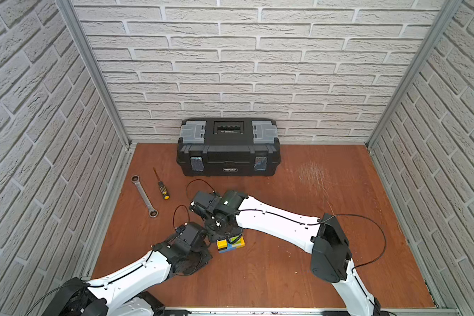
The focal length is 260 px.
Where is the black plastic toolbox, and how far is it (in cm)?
(207, 147), 97.0 cm
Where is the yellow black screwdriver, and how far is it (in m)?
(163, 190), 1.025 m
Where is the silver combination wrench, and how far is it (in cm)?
(152, 212), 98.6 cm
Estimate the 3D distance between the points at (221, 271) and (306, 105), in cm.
75.8
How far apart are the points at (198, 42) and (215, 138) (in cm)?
34.8
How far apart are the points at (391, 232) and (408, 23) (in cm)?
72.6
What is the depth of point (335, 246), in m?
0.548
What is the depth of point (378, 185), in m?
1.085
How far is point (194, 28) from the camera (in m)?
0.865
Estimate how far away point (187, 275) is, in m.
0.774
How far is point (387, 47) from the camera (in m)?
0.918
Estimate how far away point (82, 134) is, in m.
0.910
